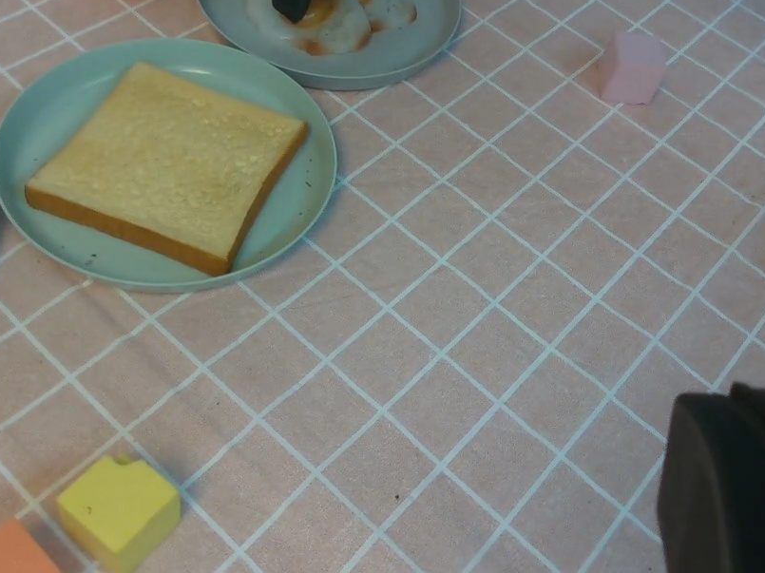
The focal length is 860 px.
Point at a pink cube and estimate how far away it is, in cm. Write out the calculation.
Location: (631, 63)
Opposite edges: (628, 104), (635, 33)
Span in pixels = √((635 - 628)² + (104 - 33)²) = 71 px
Real span ≈ 4.8 cm
Distance from the camera = focal length × real span / span in pixels = 860 × 4.8 / 71 = 58.1 cm
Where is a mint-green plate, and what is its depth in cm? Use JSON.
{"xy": [57, 104], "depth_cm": 51.6}
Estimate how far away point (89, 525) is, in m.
0.348
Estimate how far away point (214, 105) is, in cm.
51.6
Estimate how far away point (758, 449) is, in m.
0.095
